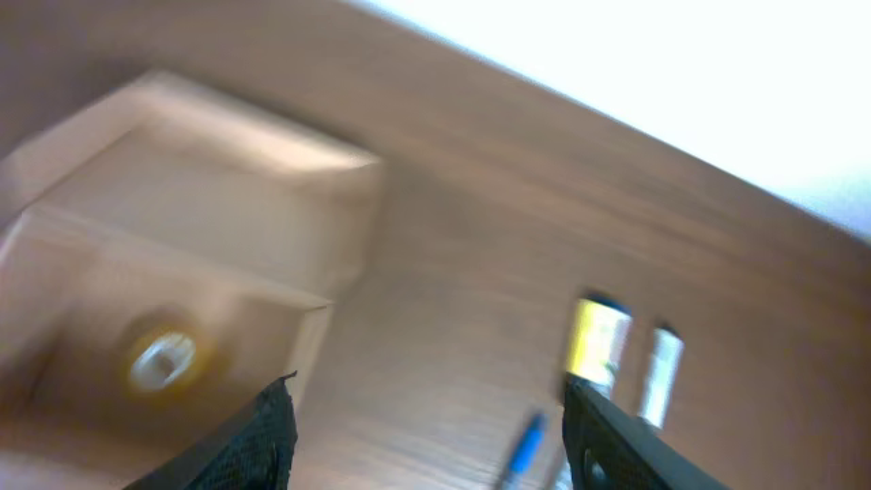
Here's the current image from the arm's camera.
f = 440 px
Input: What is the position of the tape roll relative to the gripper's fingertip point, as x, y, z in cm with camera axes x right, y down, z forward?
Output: (-20.5, 5.6, 24.1)
